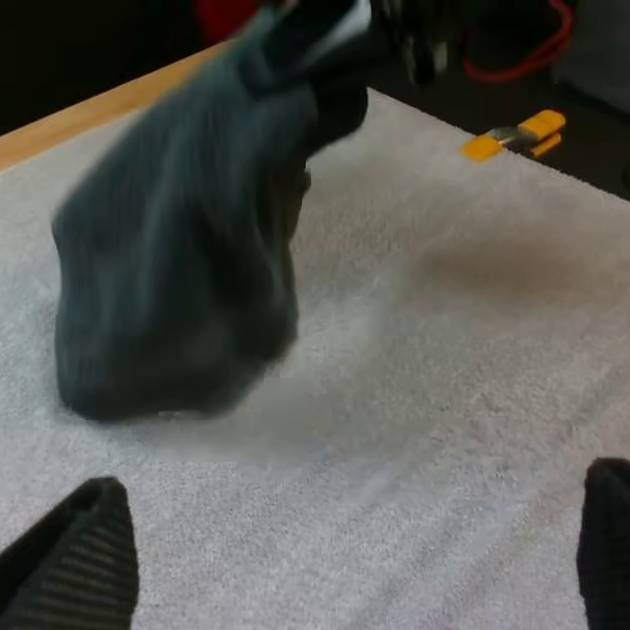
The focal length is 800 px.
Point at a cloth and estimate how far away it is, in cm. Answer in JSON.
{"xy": [172, 235], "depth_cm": 39.7}
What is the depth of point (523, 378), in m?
0.53
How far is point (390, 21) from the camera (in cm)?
36.4
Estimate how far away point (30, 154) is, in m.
0.69
